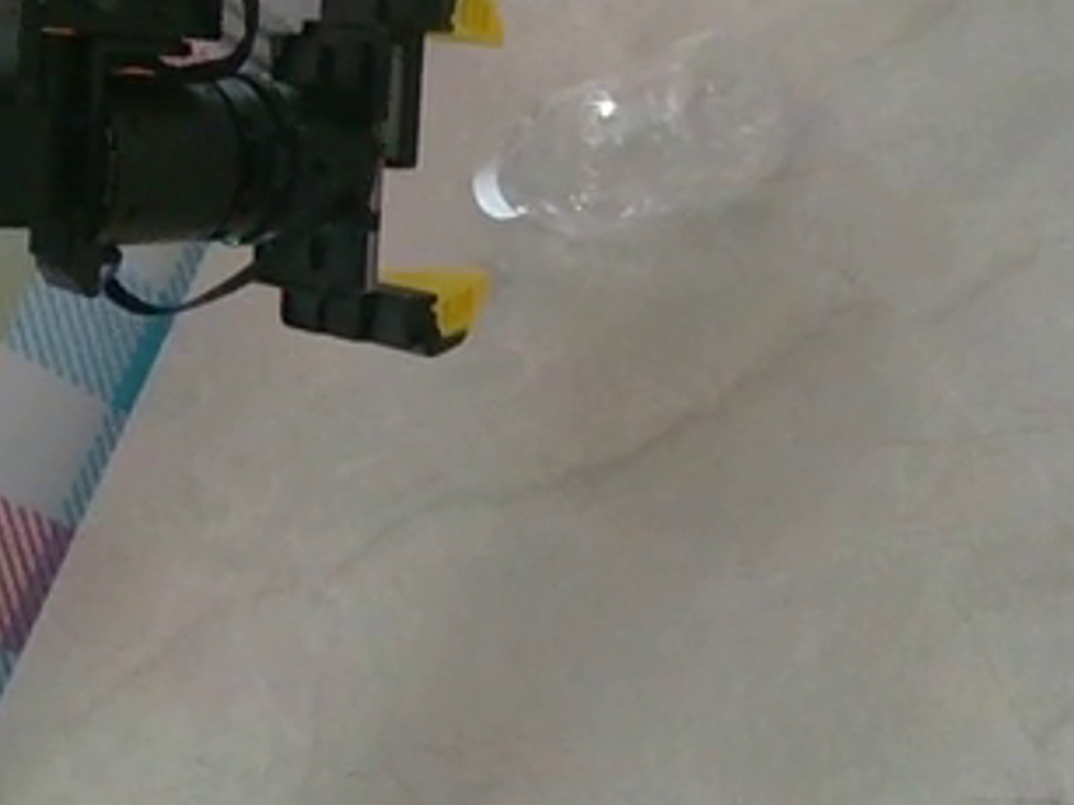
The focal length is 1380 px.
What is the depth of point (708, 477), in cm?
49.7
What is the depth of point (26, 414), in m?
0.898
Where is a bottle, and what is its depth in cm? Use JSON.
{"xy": [694, 127], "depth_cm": 55.2}
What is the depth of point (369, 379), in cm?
69.3
